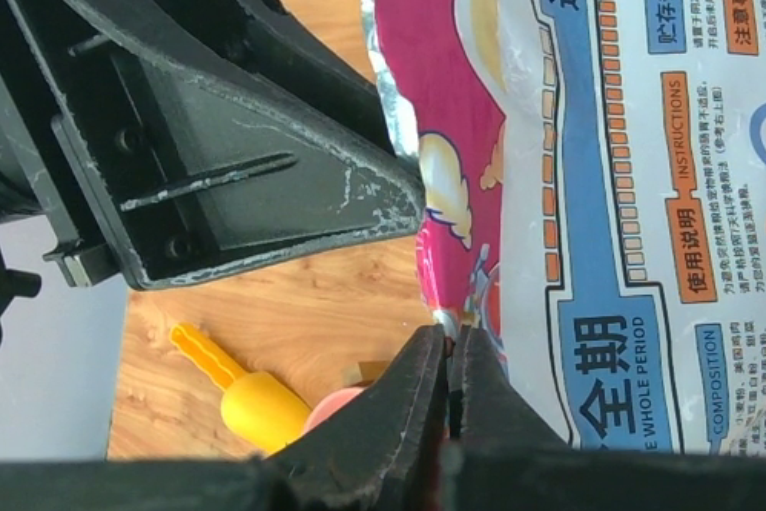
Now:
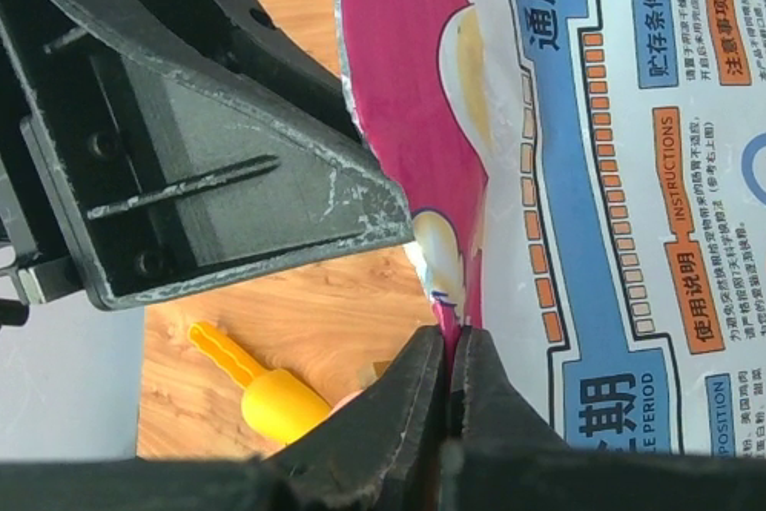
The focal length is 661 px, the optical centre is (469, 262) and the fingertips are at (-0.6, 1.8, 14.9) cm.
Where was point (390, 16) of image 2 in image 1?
out of view
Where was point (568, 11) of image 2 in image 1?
out of view
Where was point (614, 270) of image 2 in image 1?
[613, 221]
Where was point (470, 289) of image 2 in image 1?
[486, 221]
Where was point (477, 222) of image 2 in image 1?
[494, 158]
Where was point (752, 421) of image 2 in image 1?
[746, 371]
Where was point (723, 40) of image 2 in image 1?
[735, 10]
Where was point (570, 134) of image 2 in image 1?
[585, 88]
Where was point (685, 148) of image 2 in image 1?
[693, 110]
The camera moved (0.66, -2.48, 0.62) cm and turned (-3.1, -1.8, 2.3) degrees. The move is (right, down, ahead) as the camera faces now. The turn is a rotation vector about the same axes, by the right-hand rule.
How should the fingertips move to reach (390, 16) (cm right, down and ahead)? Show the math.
In image 1: out of view, so can't triangulate
Depth by eye ≈ 12.9 cm
Right of the camera = (x − centre x) × depth ÷ focal length = (390 − 469) × 12.9 ÷ 661 = -1.5 cm
Down from the camera = (y − centre y) × depth ÷ focal length = (16 − 262) × 12.9 ÷ 661 = -4.8 cm
From the fingertips = (right, down, depth) − fingertips = (-1.5, -4.8, 12.9) − (-0.6, 1.8, 14.9) = (-0.9, -6.6, -2.0) cm
Is that point where the fingertips would close? no
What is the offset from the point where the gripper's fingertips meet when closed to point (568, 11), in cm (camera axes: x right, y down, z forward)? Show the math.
In image 1: out of view, so can't triangulate
Depth by eye ≈ 17.2 cm
Right of the camera = (x − centre x) × depth ÷ focal length = (568 − 469) × 17.2 ÷ 661 = 2.6 cm
Down from the camera = (y − centre y) × depth ÷ focal length = (11 − 262) × 17.2 ÷ 661 = -6.5 cm
From the fingertips = (right, down, depth) − fingertips = (2.6, -6.5, 17.2) − (-0.6, 1.8, 14.9) = (3.2, -8.3, 2.3) cm
Is that point where the fingertips would close? no
